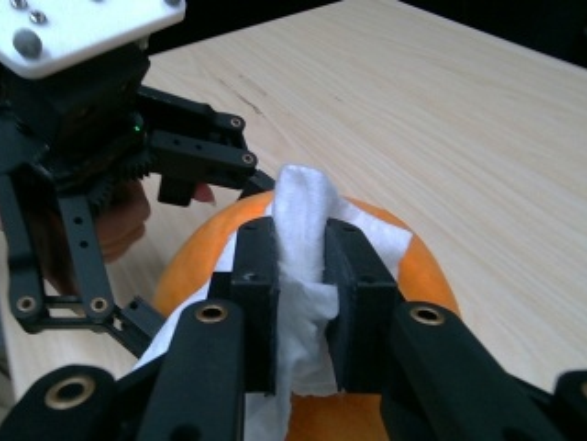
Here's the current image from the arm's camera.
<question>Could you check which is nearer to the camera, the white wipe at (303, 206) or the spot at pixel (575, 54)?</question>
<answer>the white wipe at (303, 206)</answer>
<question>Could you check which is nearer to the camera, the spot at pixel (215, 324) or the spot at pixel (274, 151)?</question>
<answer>the spot at pixel (215, 324)</answer>
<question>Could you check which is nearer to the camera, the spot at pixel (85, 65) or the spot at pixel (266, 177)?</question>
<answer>the spot at pixel (85, 65)</answer>
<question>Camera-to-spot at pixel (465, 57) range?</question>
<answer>48.6cm</answer>
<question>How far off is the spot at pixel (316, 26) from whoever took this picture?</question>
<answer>55.7cm</answer>
